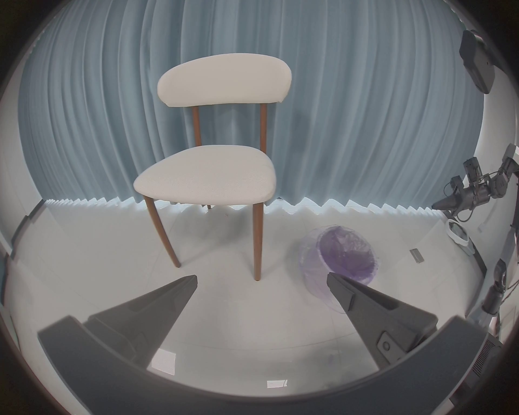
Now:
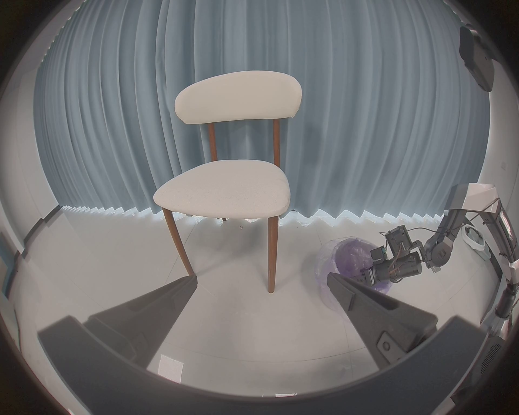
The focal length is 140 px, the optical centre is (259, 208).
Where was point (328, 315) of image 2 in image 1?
[314, 301]
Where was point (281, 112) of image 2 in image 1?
[269, 96]
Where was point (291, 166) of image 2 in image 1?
[278, 153]
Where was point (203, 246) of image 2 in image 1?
[188, 235]
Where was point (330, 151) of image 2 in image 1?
[317, 139]
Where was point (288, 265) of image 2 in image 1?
[274, 253]
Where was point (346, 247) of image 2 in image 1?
[330, 235]
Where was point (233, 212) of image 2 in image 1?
[218, 198]
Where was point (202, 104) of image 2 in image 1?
[187, 86]
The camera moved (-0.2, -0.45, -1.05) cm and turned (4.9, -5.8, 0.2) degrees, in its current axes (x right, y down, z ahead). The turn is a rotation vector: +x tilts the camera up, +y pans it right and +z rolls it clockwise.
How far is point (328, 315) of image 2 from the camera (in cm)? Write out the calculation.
In image 1: (314, 301)
Lens distortion: too large to triangulate
Depth by eye ~ 46.8 cm
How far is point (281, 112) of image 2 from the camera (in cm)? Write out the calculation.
In image 1: (269, 96)
Lens distortion: too large to triangulate
Depth by eye ~ 47.0 cm
